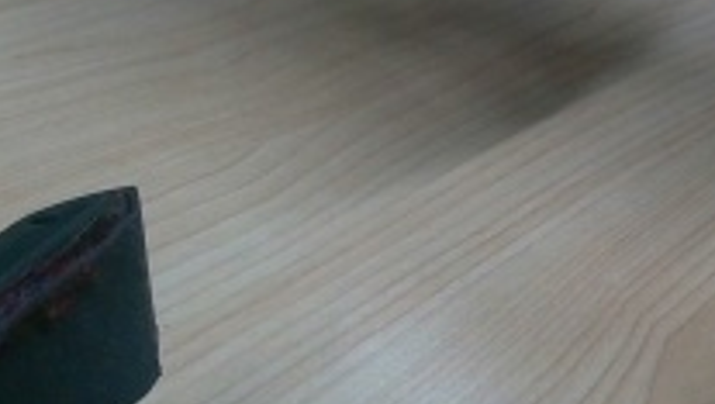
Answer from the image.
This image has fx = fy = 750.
Is pixel (640, 226) further back in the scene than pixel (212, 74)? Reply YES or NO.
=> NO
Report the depth value at pixel (609, 94).
=> 24.2cm
depth from camera for pixel (485, 25)
=> 28.1cm
What's the spatial distance between pixel (485, 25) and pixel (640, 226)?
=> 11.9cm
Which is nearest the camera out of pixel (519, 98) and pixel (461, 378)?
=> pixel (461, 378)
I'm wondering how far pixel (212, 74) is from pixel (609, 94).
=> 13.2cm
Report the depth value at pixel (402, 284).
=> 17.6cm
